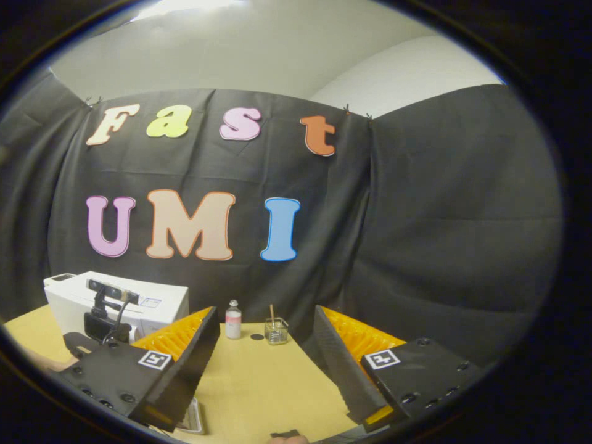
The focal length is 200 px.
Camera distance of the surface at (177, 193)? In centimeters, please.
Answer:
71.8 centimetres
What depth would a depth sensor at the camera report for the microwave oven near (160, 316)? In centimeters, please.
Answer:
33.0 centimetres
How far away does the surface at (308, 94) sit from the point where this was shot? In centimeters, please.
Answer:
245.5 centimetres
